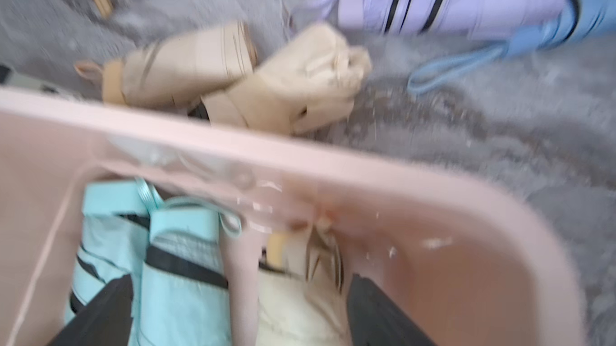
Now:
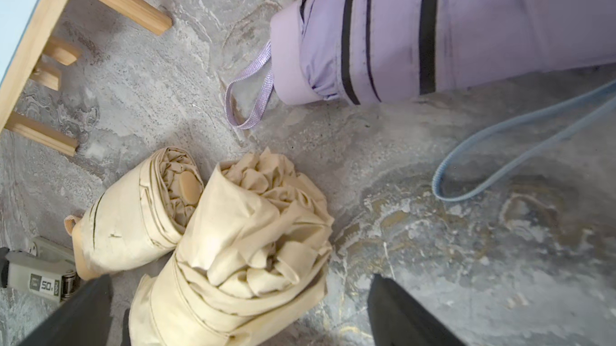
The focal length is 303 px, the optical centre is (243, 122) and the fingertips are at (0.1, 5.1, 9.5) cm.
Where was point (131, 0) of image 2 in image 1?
out of view
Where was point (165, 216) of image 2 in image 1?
[247, 57]
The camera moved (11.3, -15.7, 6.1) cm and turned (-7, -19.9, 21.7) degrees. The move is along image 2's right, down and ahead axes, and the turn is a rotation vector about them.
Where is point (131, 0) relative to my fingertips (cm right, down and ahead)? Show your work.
In image 1: out of view, so can't triangulate
Depth ≈ 24.1 cm
Right of the camera ≈ -8.8 cm
Down from the camera ≈ -9.1 cm
Offset = (right, down, depth) - fingertips = (-8.8, -9.1, 24.1) - (0.1, 5.1, 9.5) = (-8.9, -14.2, 14.6) cm
Between the fingers? no
